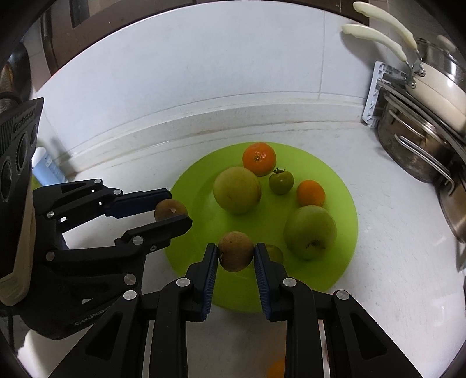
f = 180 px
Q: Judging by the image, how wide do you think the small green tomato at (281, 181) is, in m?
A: Roughly 0.029 m.
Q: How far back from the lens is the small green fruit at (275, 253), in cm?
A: 14.8 cm or so.
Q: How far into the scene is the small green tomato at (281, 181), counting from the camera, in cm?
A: Around 20.0 cm.
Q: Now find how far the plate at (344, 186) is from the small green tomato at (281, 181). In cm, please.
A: It's about 8.3 cm.
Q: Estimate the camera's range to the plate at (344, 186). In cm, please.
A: The depth is 19.3 cm.
